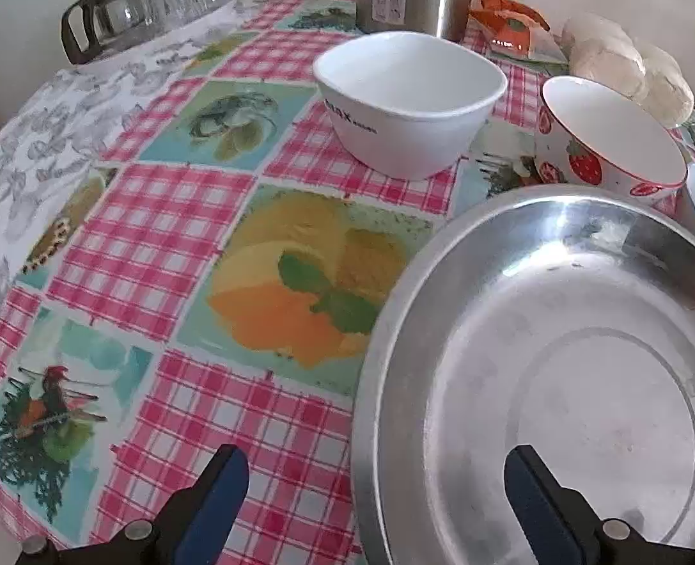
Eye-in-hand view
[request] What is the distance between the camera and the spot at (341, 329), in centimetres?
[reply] 19.4cm
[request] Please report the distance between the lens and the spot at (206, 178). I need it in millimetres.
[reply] 255mm
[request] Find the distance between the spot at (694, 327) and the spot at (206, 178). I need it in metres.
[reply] 0.310m
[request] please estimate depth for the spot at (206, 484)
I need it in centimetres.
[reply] 8.1cm
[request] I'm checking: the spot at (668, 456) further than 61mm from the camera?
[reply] yep
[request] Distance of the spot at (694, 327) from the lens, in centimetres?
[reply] 14.3cm
